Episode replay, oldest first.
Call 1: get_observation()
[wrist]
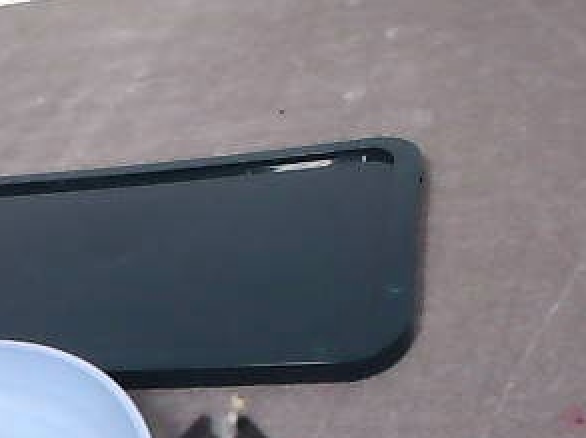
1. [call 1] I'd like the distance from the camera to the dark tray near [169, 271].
388 millimetres.
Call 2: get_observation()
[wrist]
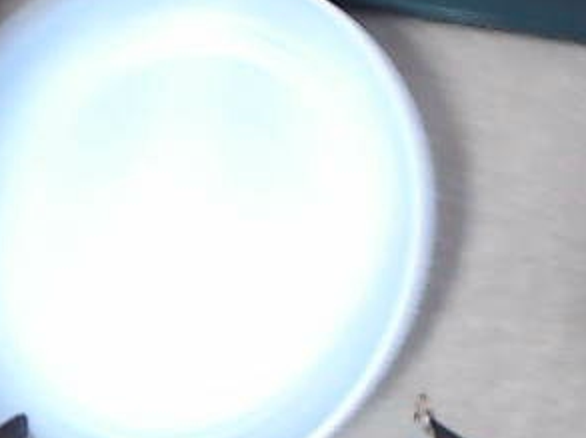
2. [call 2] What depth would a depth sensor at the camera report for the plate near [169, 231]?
339 millimetres.
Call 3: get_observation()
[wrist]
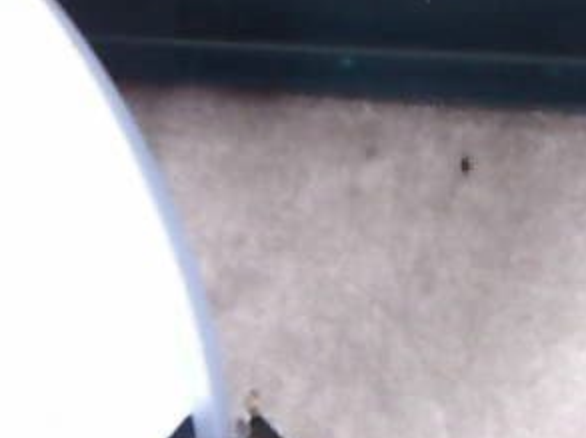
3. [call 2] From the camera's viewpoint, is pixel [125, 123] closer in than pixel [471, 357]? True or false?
False.
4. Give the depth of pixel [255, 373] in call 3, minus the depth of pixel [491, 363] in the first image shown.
-66 millimetres.
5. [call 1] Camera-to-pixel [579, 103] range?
447 millimetres.
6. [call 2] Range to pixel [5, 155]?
365 millimetres.
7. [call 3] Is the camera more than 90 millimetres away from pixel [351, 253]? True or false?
True.
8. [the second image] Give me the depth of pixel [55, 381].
340 millimetres.
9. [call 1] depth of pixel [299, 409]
307 millimetres.
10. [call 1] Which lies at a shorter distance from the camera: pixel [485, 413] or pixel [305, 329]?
Pixel [485, 413].
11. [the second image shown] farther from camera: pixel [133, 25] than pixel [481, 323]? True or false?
True.
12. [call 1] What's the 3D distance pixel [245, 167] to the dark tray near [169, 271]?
87 millimetres.
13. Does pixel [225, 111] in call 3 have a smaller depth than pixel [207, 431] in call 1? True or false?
False.
